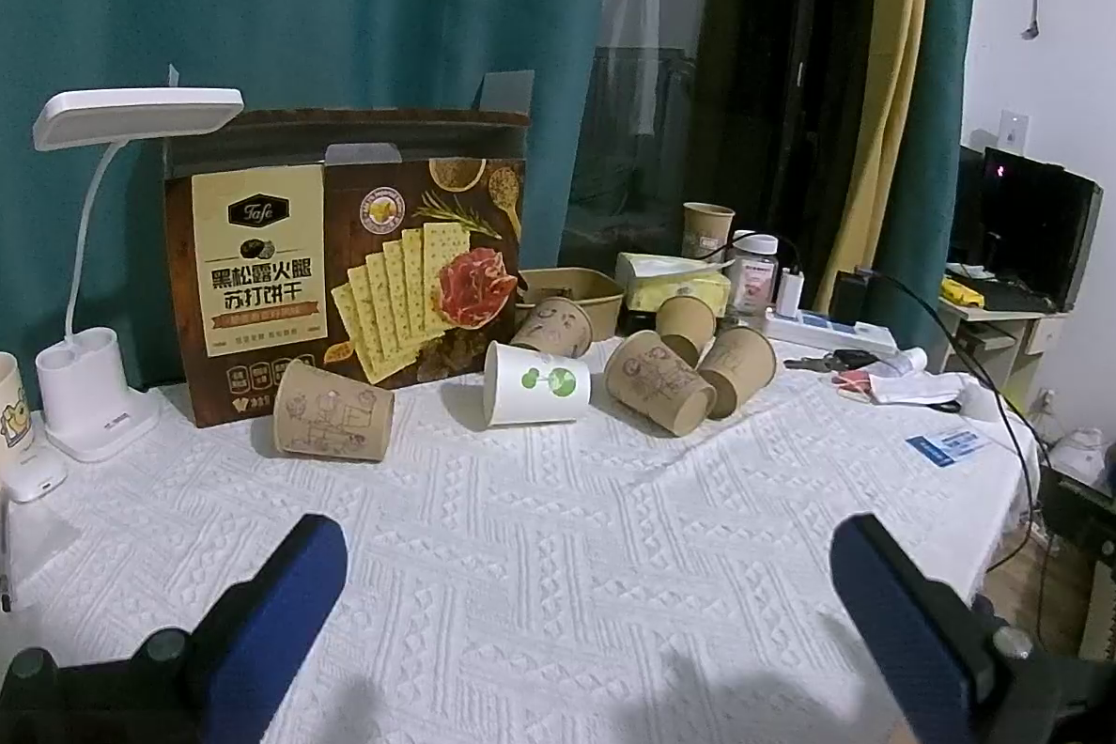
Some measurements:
Need to know how long the brown cup near [647, 374] is before moving on. In inches, please.
Answer: 3.9
Let me know whether the brown cup near [647, 374] exceeds 3 inches in width. (Y/N)
Answer: N
Give me the range from the camera to the cracker box. In inches, please.
Answer: 17.9
